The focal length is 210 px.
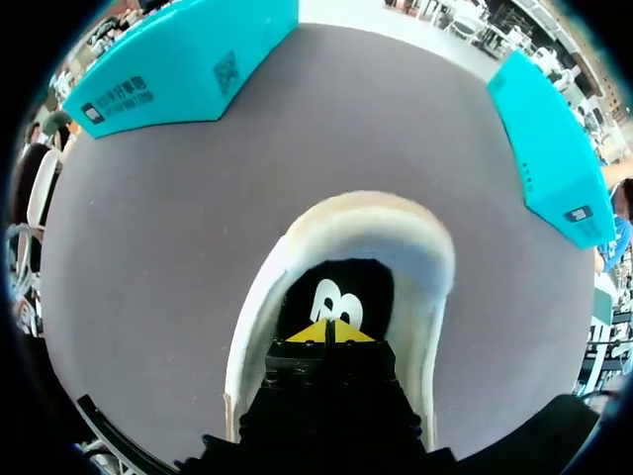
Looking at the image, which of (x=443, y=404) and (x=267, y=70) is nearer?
(x=443, y=404)

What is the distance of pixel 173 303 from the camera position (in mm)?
139

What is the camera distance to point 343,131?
0.18 m

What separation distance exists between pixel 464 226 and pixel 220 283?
0.754ft

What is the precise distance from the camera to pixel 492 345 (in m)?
0.16

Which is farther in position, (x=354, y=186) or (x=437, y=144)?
(x=437, y=144)

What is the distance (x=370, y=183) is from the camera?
175 mm

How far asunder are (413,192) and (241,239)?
0.16 meters

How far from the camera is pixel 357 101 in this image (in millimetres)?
194

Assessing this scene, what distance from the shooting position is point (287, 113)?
18.2 cm

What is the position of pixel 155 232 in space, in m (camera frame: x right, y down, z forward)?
(-0.169, -0.011, 0.148)

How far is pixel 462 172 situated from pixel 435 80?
0.18 metres

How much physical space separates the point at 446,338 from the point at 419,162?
0.567 feet

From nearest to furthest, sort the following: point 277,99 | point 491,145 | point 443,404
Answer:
point 443,404
point 277,99
point 491,145

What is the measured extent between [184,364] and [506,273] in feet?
1.14

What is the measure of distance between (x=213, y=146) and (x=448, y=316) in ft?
0.91

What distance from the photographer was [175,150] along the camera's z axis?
0.538ft

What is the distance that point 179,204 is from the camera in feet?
0.51

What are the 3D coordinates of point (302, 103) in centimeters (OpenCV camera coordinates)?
(-3.1, -15.0, 18.6)

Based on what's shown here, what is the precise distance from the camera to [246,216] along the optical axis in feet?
0.52

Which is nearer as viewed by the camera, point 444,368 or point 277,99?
point 444,368

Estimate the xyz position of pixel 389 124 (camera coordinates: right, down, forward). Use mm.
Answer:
(62, -127, 191)

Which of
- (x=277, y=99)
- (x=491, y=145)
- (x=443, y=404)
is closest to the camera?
(x=443, y=404)
